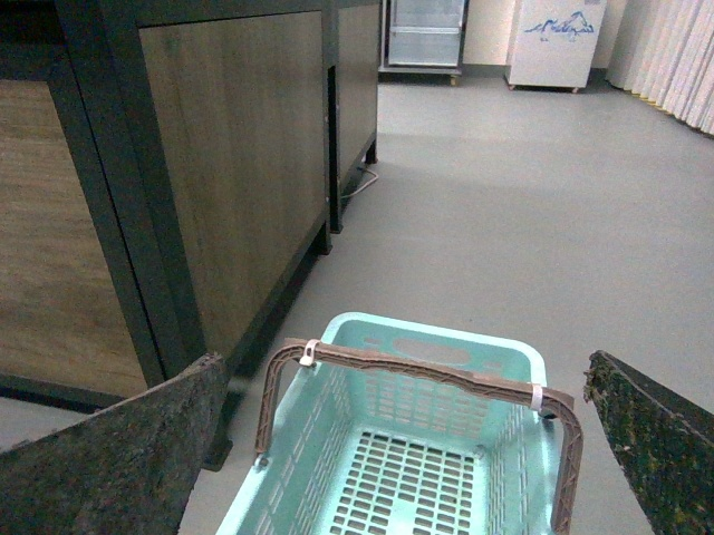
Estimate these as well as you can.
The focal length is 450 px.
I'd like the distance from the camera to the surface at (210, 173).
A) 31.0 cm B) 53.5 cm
B
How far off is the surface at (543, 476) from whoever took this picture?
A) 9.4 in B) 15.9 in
B
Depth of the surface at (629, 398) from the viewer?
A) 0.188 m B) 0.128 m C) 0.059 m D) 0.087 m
D
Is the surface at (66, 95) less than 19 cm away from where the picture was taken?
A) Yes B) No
B
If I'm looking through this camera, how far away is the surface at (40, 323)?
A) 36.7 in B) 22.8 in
B
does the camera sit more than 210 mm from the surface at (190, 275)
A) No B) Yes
B
